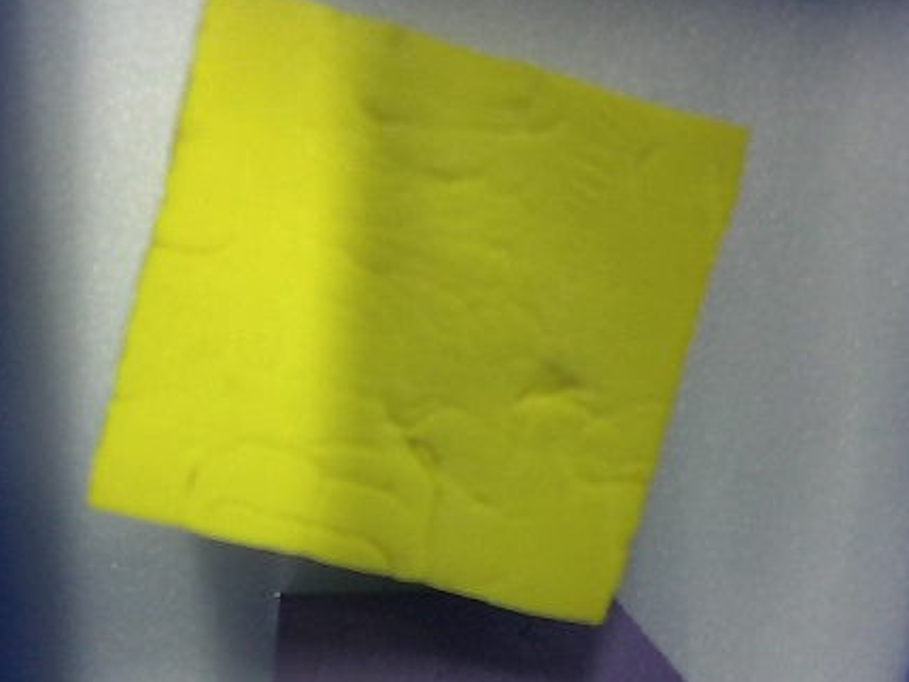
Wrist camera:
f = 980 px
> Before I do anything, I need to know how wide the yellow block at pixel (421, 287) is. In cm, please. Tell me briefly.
About 6.0 cm, judging by the image.
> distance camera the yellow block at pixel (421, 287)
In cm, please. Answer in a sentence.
The camera is 10.8 cm from the yellow block at pixel (421, 287).
